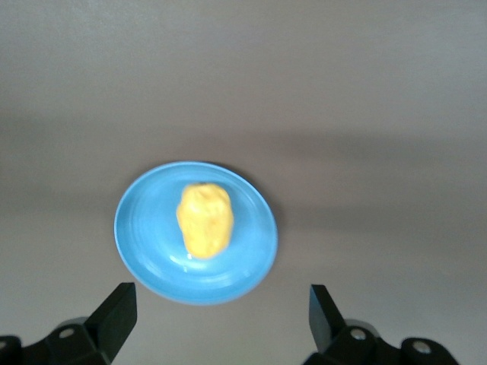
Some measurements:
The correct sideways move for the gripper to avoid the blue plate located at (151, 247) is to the right.
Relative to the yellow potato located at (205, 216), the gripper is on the right.
